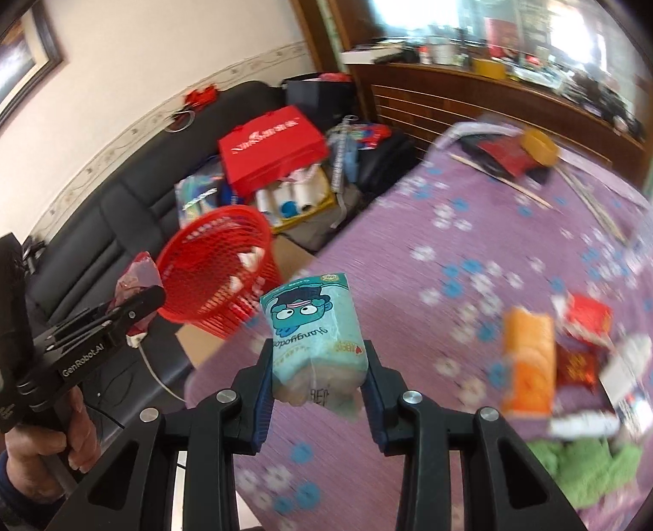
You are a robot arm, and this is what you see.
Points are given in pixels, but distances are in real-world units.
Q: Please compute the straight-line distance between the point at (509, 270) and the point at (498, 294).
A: 0.040 metres
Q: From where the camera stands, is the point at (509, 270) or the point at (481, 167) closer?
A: The point at (509, 270)
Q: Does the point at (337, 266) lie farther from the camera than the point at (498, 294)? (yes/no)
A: Yes
